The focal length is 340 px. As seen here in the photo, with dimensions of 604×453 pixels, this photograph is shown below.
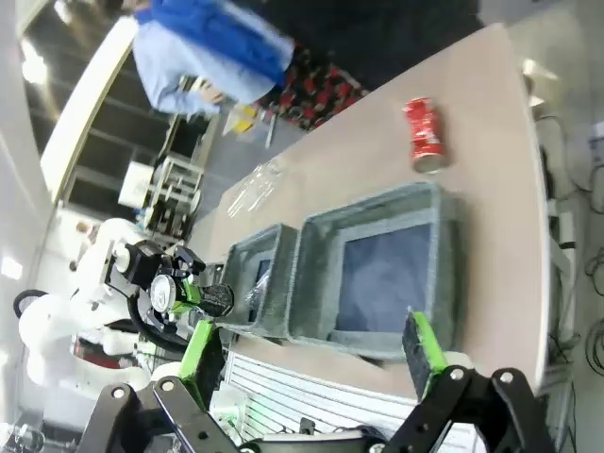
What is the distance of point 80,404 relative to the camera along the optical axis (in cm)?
396.5

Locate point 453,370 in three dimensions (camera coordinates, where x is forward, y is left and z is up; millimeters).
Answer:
(100, -50, -46)

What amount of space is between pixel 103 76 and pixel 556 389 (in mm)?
7021

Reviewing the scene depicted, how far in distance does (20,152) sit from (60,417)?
3.860 metres

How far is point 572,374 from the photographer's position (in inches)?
31.03

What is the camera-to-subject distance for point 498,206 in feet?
1.279

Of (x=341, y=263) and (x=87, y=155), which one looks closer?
(x=341, y=263)

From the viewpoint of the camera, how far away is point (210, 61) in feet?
3.730

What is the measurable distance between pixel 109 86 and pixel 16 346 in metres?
4.799

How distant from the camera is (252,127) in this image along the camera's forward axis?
4.025 m

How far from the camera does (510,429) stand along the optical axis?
0.073 m

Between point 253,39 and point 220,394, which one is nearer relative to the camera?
point 220,394

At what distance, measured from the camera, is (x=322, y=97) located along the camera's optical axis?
1368 millimetres

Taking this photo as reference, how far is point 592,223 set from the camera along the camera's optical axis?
0.889m

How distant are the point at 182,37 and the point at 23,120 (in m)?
2.803

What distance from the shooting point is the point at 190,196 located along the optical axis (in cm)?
510.4

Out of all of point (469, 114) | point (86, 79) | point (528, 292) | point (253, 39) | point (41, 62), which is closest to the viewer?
point (528, 292)

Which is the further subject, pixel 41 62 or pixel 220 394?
pixel 41 62

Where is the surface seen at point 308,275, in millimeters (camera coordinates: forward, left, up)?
(604, -10, -74)

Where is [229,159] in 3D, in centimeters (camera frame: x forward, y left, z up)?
(441.8, 96.5, 97.3)

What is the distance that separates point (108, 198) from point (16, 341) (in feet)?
9.762

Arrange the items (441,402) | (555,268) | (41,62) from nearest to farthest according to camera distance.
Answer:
(441,402) < (555,268) < (41,62)

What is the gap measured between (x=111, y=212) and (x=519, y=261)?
6229mm
